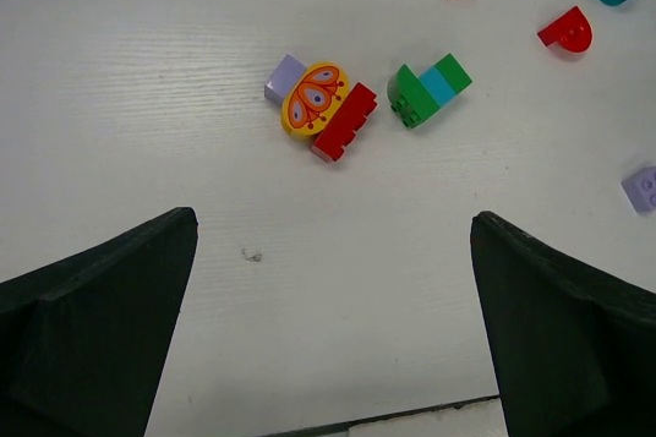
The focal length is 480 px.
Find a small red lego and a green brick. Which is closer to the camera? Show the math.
Small red lego: at (570, 29), depth ≈ 43.8 cm
Green brick: at (452, 71), depth ≈ 39.6 cm
Compare the depths: 39.6 < 43.8
Closer: green brick
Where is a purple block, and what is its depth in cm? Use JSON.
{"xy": [648, 189], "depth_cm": 43.0}
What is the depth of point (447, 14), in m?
0.434
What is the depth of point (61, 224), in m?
0.358
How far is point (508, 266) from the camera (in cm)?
11.4
